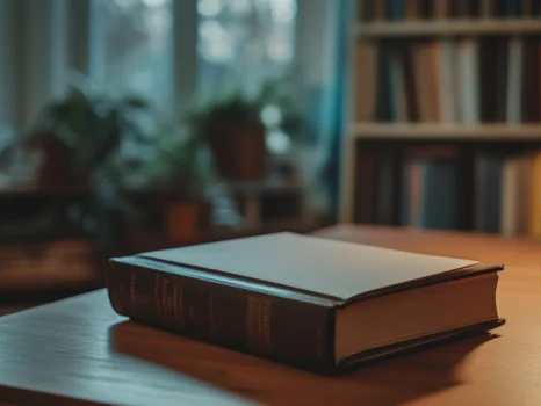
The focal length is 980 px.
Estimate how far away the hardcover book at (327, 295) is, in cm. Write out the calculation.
Endpoints: (108, 263), (502, 323)
Real size ~ 32.3 cm
Apparent size = sqrt((502 - 108)**2 + (323 - 263)**2) = 399 px
Depth = focal length * real size / apparent size = 980 * 32.3 / 399 = 79.3 cm
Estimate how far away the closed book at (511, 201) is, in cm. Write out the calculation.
Endpoints: (514, 157), (511, 236)
Real size ~ 20.6 cm
Apparent size = sqrt((514 - 511)**2 + (236 - 157)**2) = 79 px
Depth = focal length * real size / apparent size = 980 * 20.6 / 79 = 255.5 cm
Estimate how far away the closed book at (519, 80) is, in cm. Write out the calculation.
Endpoints: (521, 37), (518, 124)
Real size ~ 23.0 cm
Apparent size = sqrt((521 - 518)**2 + (124 - 37)**2) = 87 px
Depth = focal length * real size / apparent size = 980 * 23.0 / 87 = 259.1 cm
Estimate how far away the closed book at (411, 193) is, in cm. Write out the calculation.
Endpoints: (414, 159), (411, 227)
Real size ~ 18.3 cm
Apparent size = sqrt((414 - 411)**2 + (227 - 159)**2) = 68 px
Depth = focal length * real size / apparent size = 980 * 18.3 / 68 = 263.7 cm
